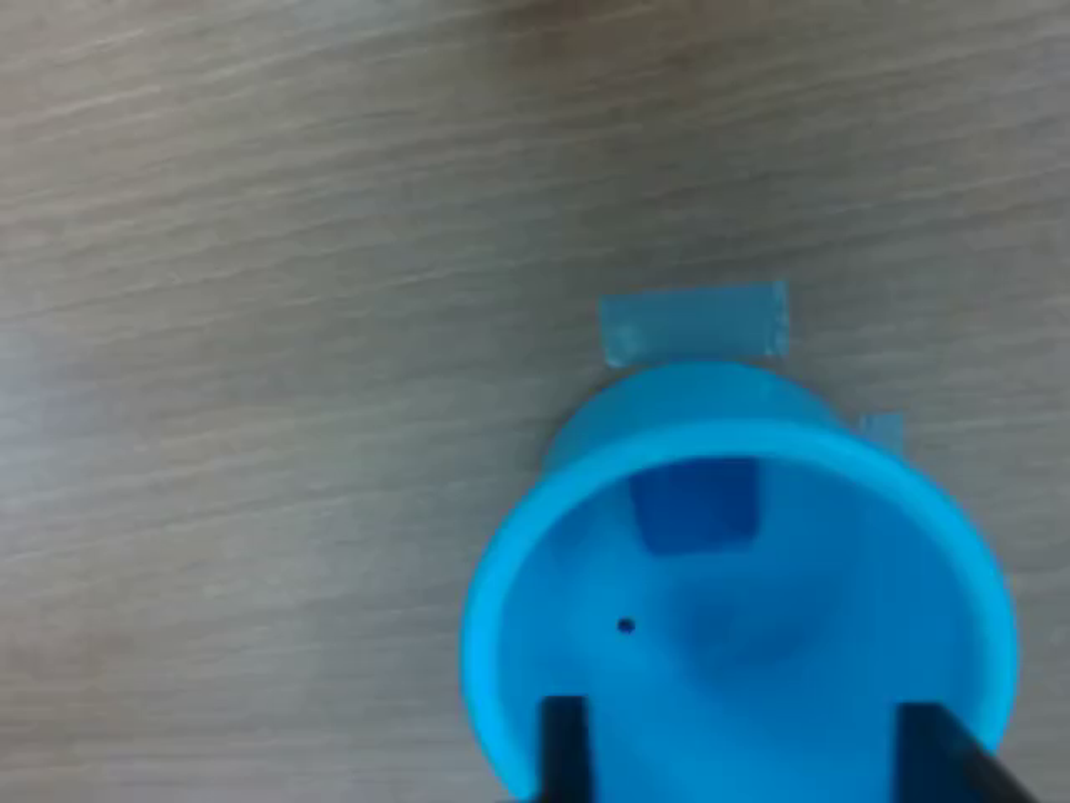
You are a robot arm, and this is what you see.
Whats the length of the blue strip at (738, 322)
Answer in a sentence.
Measured along its longest side, the blue strip at (738, 322) is about 4 centimetres.
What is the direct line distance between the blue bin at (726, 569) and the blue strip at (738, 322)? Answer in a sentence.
The blue bin at (726, 569) and the blue strip at (738, 322) are 6 centimetres apart.
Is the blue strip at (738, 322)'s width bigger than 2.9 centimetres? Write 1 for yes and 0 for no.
0
